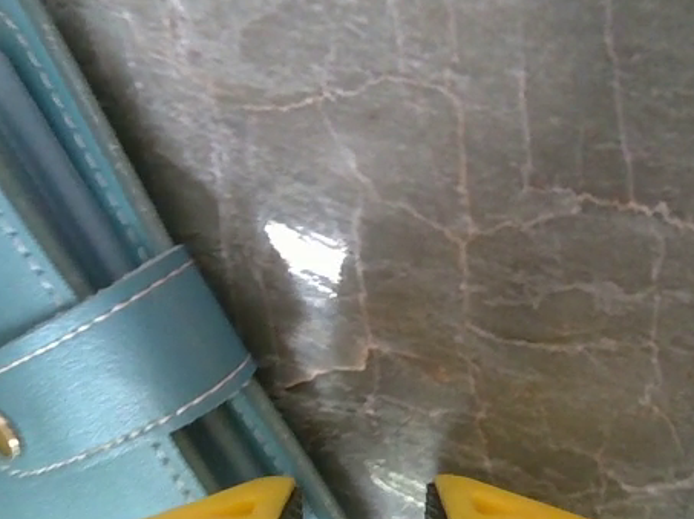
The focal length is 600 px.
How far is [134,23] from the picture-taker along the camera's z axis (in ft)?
0.27

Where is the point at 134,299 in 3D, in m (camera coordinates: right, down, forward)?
(-0.028, 0.005, 0.080)

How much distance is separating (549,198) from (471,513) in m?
0.04

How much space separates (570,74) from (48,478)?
0.10 metres

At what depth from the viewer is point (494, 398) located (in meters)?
0.08

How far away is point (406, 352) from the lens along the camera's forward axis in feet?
0.28

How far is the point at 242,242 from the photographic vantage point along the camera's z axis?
0.09 metres

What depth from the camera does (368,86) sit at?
0.233 feet

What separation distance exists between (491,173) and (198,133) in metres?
0.04

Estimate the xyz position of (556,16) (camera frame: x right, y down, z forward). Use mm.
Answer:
(21, -25, 60)

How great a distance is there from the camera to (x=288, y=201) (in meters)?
0.08

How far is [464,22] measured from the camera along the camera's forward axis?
6.4cm

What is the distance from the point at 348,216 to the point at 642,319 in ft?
0.12

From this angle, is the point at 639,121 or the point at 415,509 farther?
the point at 415,509

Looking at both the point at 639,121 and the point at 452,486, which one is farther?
the point at 452,486

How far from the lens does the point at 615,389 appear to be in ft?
0.24

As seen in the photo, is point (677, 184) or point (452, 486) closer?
point (677, 184)

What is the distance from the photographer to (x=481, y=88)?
6.6 cm

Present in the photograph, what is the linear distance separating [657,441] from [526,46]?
0.05m

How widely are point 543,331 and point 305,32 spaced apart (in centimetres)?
4.7

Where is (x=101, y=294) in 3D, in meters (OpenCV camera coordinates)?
(-0.032, 0.005, 0.079)
